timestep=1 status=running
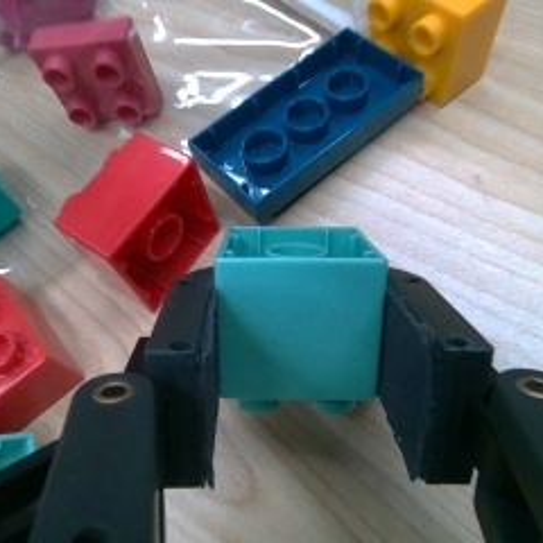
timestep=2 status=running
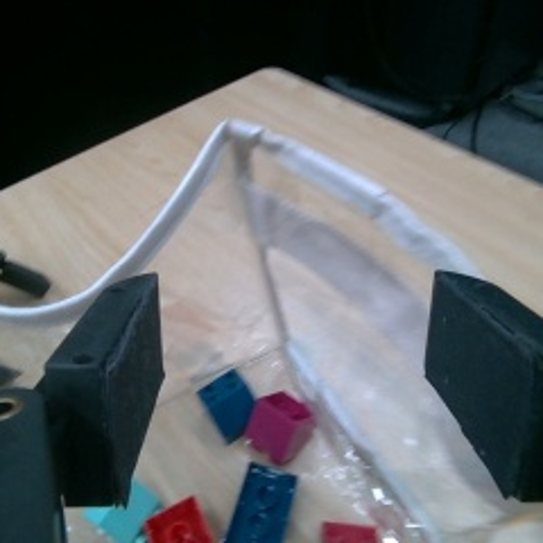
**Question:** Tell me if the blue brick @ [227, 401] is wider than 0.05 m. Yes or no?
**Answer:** No

